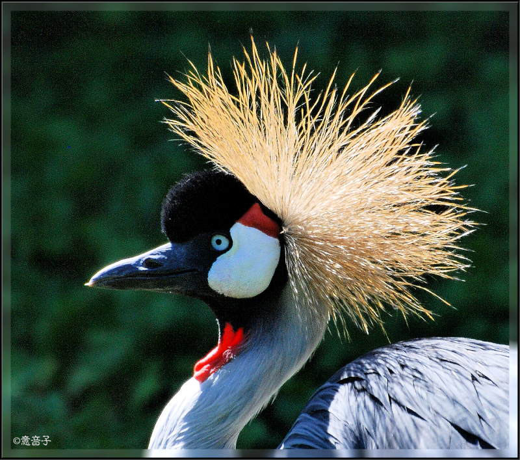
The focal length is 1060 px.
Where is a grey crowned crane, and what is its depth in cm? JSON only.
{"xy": [314, 267], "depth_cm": 73.2}
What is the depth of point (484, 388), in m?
0.708
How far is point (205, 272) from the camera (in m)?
0.724
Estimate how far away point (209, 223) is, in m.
0.723
